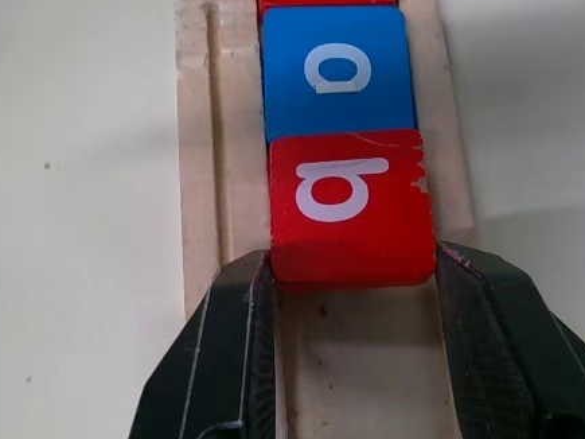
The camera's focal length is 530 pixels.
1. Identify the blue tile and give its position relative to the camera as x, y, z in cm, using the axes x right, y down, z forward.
[1.1, -4.4, 12.2]
